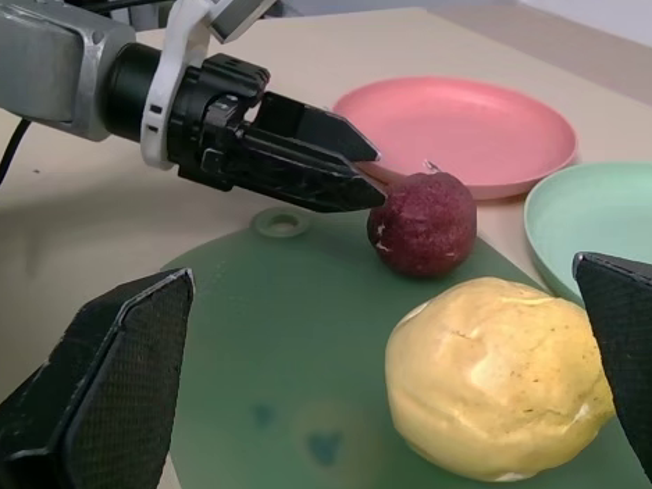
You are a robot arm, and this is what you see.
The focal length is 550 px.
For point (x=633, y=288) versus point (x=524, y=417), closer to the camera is point (x=633, y=288).
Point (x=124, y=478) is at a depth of 7 cm.
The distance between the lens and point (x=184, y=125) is 26 cm.
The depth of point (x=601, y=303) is 9 cm.
